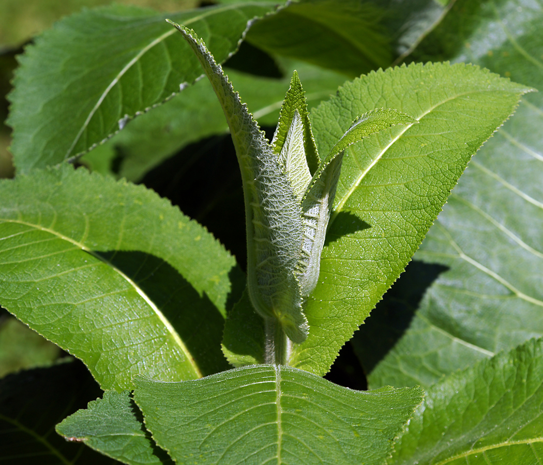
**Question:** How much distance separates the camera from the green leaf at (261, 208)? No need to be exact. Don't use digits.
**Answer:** Three hundred seventeen millimetres

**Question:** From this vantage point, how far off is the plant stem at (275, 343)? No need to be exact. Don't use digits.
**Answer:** Three hundred sixty-two millimetres

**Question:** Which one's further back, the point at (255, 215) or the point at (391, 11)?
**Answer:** The point at (391, 11)

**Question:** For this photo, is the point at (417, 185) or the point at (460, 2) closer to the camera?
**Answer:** The point at (417, 185)

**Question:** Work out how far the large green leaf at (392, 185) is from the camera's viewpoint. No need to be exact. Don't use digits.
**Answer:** Three hundred sixty millimetres

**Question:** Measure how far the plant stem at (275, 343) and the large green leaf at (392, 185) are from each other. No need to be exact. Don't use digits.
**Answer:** Eighty-eight millimetres

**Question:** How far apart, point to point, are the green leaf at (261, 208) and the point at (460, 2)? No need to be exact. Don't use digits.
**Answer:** Two hundred thirty-six millimetres

